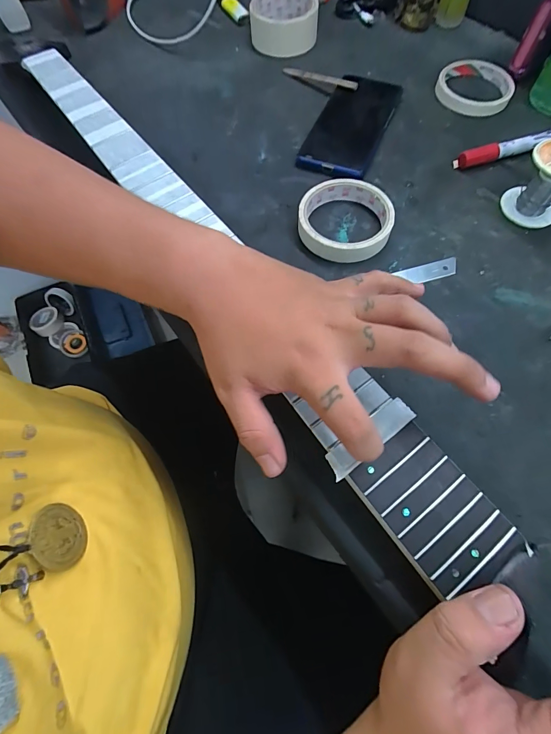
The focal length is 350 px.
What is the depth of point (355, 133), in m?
0.401
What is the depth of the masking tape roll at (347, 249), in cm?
34.3
